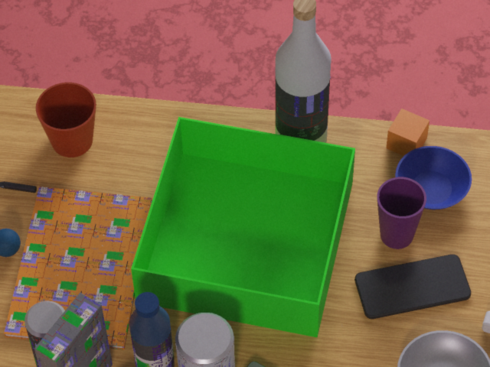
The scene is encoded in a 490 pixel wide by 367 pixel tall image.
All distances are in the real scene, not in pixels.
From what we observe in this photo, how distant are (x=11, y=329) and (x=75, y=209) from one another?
206mm

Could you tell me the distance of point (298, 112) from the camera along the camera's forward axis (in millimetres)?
2153

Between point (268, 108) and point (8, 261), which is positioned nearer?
point (8, 261)

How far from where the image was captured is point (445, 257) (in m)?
2.141

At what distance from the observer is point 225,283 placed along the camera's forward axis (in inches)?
83.82

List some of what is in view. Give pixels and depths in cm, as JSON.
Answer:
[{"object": "ball", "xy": [8, 242], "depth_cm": 213.2}, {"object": "bottle", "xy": [151, 333], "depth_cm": 194.8}]

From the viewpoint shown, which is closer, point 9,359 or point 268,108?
point 9,359

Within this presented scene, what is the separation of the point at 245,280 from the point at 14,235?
1.064 ft

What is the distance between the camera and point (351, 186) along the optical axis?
2.215 meters

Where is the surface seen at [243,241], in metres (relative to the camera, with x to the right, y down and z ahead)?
(-0.003, 0.081, 2.166)

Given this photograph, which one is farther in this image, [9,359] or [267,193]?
[267,193]

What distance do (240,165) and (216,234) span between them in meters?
0.122

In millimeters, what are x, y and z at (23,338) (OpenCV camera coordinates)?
(-298, 209, 2088)

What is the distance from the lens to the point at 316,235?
2170 mm

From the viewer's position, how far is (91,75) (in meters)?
3.452

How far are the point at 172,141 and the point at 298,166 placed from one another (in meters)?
0.187

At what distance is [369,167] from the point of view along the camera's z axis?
2.236m

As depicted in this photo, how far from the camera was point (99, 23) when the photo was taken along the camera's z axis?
3.535 m
